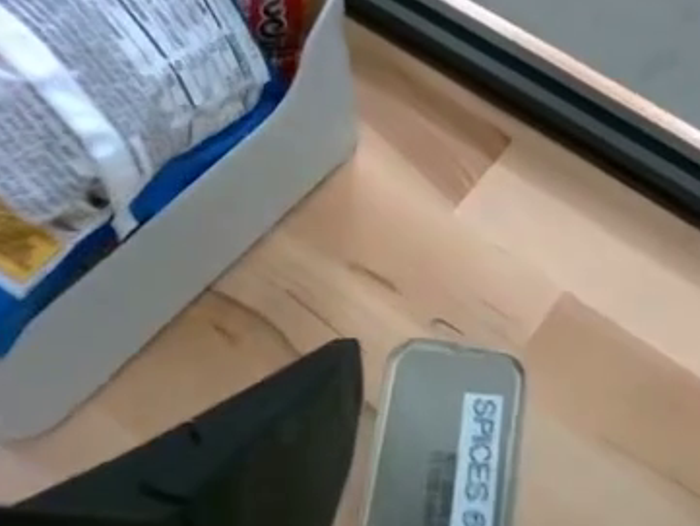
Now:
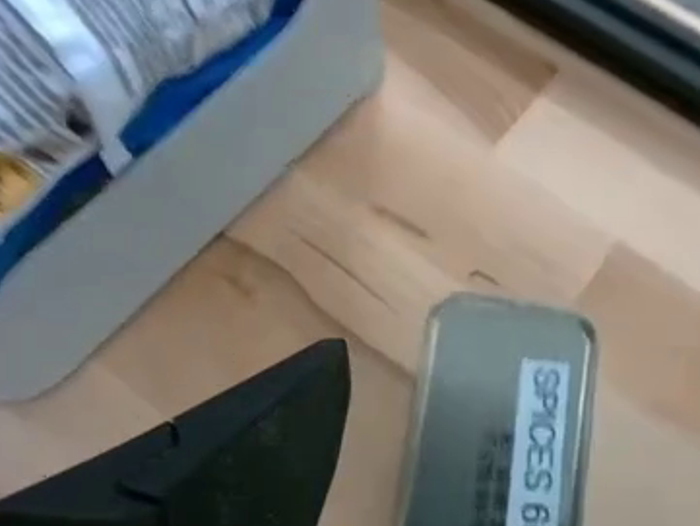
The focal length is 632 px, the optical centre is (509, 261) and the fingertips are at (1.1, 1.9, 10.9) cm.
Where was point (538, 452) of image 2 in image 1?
[477, 469]
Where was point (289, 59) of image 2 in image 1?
[277, 135]
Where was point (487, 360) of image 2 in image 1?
[435, 392]
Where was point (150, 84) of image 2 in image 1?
[157, 164]
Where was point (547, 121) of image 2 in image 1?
[502, 184]
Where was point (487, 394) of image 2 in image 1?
[435, 421]
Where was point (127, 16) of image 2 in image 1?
[141, 111]
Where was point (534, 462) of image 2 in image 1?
[473, 477]
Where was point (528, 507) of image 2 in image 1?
[468, 514]
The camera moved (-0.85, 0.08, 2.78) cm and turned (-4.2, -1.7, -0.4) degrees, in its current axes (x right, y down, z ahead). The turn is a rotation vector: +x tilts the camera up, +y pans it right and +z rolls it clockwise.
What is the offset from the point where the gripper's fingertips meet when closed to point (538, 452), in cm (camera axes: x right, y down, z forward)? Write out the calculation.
Match in image 1: (477, 469)
Lens distortion: small
Corrected for the turn = (477, 469) rotated by (4.2, 1.7, 0.4) degrees = (495, 418)
Shift in x = 495 − 538 = -43 px
Pixels from centre = 495 − 509 = -14 px
Depth = (focal length × move right − pixels from centre × move ahead) ÷ shift = (632 × (-0.85) − (-14) × 2.78) ÷ (-43) = (-537.2 − (-38.92)) ÷ (-43) = -498.28 ÷ (-43) = 11.6 cm
Right of the camera = (x − centre x) × depth ÷ focal length = (538 − 509) × 11.6 ÷ 632 = 0.5 cm
Down from the camera = (y − centre y) × depth ÷ focal length = (452 − 261) × 11.6 ÷ 632 = 3.5 cm
From the fingertips = (right, down, depth) − fingertips = (0.5, 3.5, 11.6) − (1.1, 1.9, 10.9) = (-0.6, 1.6, 0.7) cm
Would closing now pinch that exact spot? no
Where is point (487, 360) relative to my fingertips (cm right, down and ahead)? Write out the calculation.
Match in image 1: (435, 392)
Lens distortion: small
Corrected for the turn = (435, 392) rotated by (4.2, 1.7, 0.4) degrees = (454, 344)
Shift in x = 454 − 487 = -33 px
Pixels from centre = 454 − 509 = -55 px
Depth = (focal length × move right − pixels from centre × move ahead) ÷ shift = (632 × (-0.85) − (-55) × 2.78) ÷ (-33) = (-537.2 − (-152.9)) ÷ (-33) = -384.3 ÷ (-33) = 11.6 cm
Right of the camera = (x − centre x) × depth ÷ focal length = (487 − 509) × 11.6 ÷ 632 = -0.4 cm
Down from the camera = (y − centre y) × depth ÷ focal length = (360 − 261) × 11.6 ÷ 632 = 1.8 cm
From the fingertips = (right, down, depth) − fingertips = (-0.4, 1.8, 11.6) − (1.1, 1.9, 10.9) = (-1.5, -0.1, 0.7) cm
Would closing now pinch that exact spot? maybe
